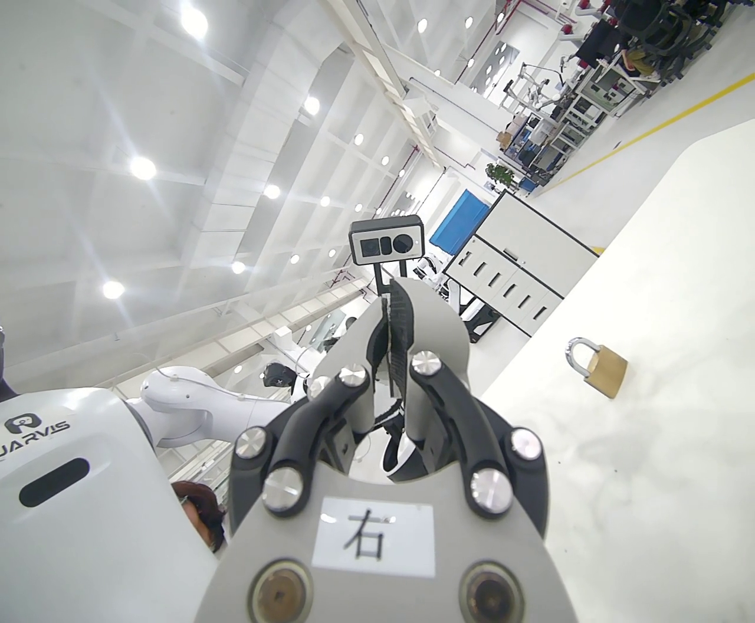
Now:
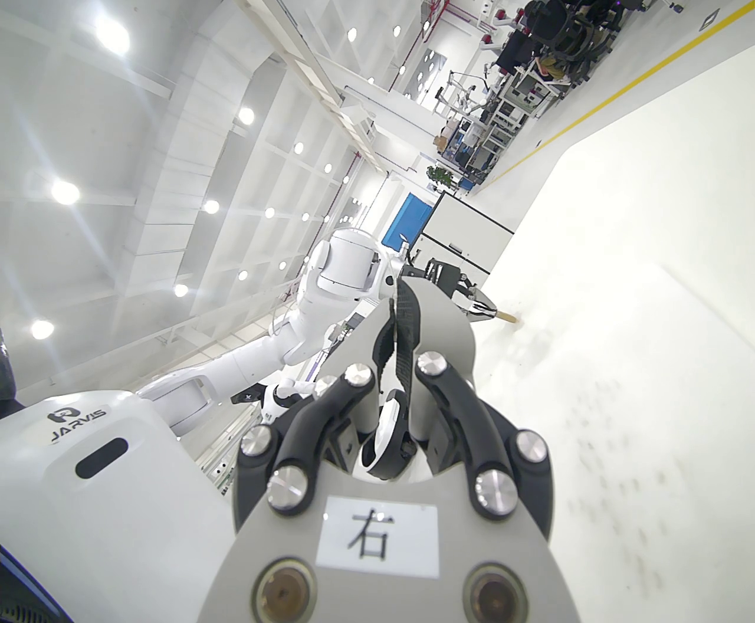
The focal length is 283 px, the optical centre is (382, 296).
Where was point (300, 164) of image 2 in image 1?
[358, 155]
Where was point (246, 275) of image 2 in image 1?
[298, 259]
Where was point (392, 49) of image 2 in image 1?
[462, 41]
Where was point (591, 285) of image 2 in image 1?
out of view
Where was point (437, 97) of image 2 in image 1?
[506, 90]
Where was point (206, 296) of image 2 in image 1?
[260, 275]
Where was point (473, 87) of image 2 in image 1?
[546, 81]
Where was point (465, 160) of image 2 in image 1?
[529, 159]
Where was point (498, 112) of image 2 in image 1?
[572, 109]
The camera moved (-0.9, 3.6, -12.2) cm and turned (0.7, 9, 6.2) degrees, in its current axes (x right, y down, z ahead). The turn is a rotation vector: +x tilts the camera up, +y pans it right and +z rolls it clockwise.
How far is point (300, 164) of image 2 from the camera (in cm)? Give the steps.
Match in image 1: (358, 155)
Lens distortion: small
Without the rotation = (358, 155) rotated by (-0.7, -9, -6.2) degrees = (297, 161)
Parallax in x = 297 − 300 = -3 px, too small to triangulate
Depth ≈ 575.0 cm
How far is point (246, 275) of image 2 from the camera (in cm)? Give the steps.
Match in image 1: (298, 259)
Lens distortion: small
Without the rotation = (298, 259) rotated by (-0.7, -9, -6.2) degrees = (243, 273)
Parallax in x = 243 − 246 = -3 px, too small to triangulate
Depth ≈ 609.2 cm
